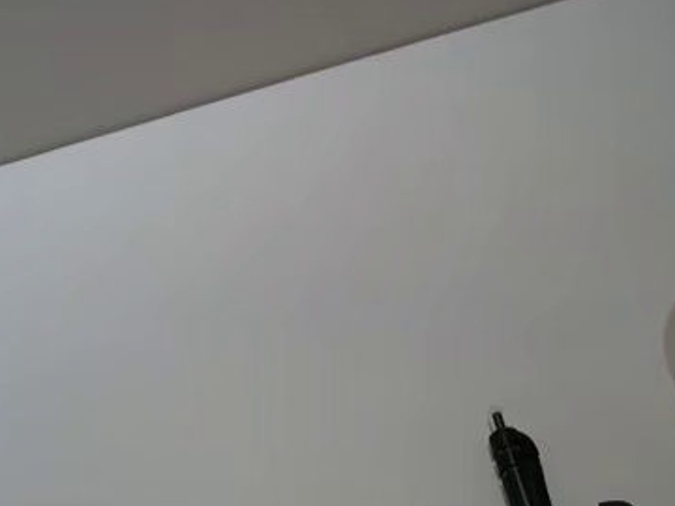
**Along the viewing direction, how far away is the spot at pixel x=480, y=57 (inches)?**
17.2 in.

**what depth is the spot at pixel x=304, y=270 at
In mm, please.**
334 mm.

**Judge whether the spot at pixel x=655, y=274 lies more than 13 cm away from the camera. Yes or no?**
Yes.

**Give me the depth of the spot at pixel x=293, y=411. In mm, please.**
287 mm.

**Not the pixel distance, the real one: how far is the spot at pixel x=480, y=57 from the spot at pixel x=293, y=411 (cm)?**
25.3 cm.

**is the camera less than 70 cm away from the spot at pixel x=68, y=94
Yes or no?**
Yes.

